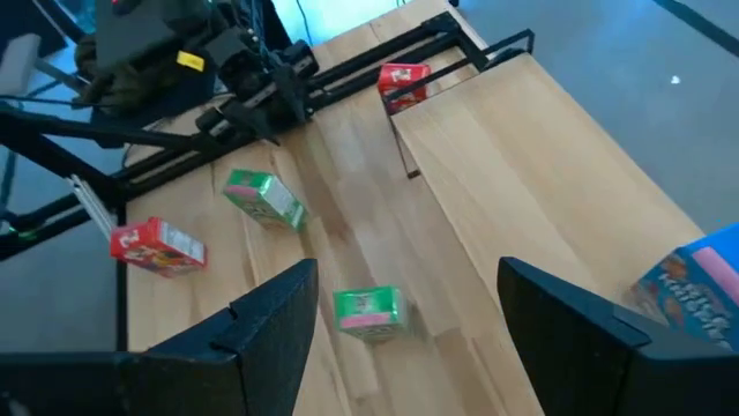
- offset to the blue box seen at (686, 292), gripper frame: Right: 0.188m, down: 0.078m and forward: 0.108m
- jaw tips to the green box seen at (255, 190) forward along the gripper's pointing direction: 0.394m
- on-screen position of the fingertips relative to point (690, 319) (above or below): Above
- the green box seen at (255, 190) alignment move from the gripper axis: Left: 0.177m and down: 0.100m
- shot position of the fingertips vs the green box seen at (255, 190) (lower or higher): Lower
